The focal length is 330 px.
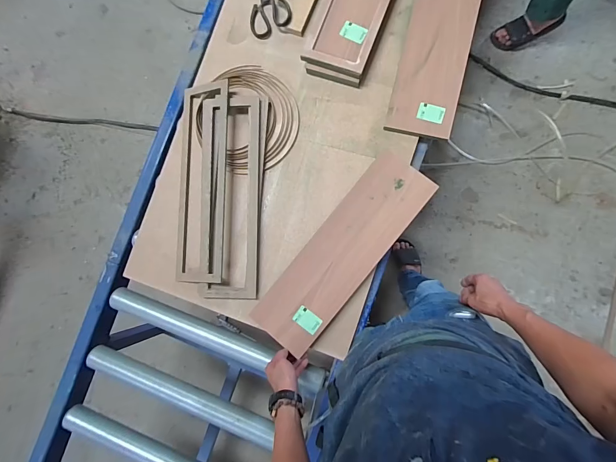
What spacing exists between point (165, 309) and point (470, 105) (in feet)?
4.755

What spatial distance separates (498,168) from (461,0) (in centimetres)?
78.1

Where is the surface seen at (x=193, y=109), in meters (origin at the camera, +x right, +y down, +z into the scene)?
(-0.302, -0.320, 0.867)

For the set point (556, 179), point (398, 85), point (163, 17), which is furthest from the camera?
point (163, 17)

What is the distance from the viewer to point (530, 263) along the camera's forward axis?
53.76 inches

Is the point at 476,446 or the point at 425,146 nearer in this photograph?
the point at 476,446

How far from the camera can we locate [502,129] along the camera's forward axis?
141.3 centimetres

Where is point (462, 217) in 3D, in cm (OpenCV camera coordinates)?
(65.3, -5.6, 139.2)

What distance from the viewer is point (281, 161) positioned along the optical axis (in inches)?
32.82

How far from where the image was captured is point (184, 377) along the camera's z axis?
128.0cm

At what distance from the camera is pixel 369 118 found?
32.31 inches

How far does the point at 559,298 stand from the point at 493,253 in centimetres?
30.8

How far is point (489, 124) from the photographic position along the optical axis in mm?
1418

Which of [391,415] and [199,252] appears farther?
[199,252]

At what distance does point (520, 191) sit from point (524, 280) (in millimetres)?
376

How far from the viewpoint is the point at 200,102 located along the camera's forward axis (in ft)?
2.799

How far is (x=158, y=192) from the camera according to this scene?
87.3 centimetres

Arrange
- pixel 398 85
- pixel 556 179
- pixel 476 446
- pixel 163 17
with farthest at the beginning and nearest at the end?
1. pixel 163 17
2. pixel 556 179
3. pixel 398 85
4. pixel 476 446

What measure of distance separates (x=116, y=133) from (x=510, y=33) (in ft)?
6.073

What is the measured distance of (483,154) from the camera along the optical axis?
1398 mm

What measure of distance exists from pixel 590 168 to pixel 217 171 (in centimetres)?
149.3

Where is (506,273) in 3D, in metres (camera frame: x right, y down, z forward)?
(0.829, 0.179, 1.372)
